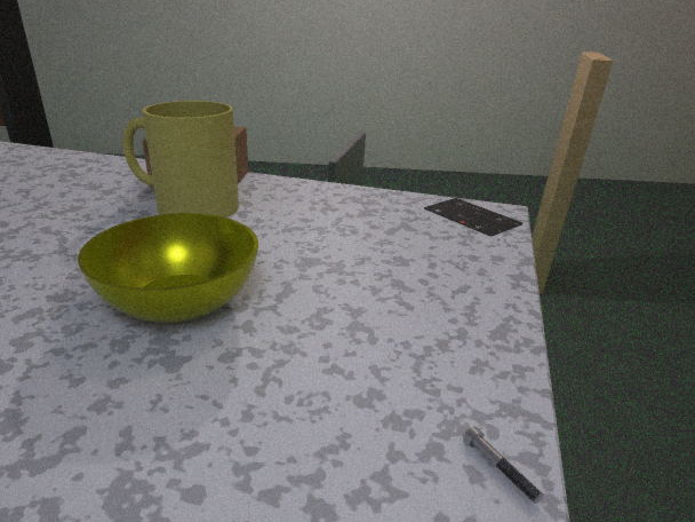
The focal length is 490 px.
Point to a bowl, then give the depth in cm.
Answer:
(169, 265), 37.2 cm

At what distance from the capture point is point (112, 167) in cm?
61.0

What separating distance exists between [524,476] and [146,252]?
11.50 inches

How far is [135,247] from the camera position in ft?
1.182

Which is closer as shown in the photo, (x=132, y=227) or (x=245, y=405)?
(x=245, y=405)

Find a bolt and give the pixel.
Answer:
(502,464)

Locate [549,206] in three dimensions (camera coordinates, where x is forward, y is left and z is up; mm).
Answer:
(2069, -809, 216)

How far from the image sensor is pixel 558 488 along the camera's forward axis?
0.227 metres

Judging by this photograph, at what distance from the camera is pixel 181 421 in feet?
0.806

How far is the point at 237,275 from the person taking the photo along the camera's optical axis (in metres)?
0.303

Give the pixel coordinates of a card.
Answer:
[473,216]

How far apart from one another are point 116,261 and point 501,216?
0.371 m

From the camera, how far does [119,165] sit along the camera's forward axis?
61.9cm

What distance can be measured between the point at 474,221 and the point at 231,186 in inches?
9.64

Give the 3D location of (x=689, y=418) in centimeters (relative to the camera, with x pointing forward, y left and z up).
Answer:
(156.4, -104.5, -48.4)

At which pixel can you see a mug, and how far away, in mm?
(188, 156), 440 mm

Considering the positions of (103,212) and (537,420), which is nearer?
(537,420)

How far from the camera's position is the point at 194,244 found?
0.378 meters

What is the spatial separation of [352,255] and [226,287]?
15.0 centimetres

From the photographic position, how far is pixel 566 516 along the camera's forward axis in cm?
21.5
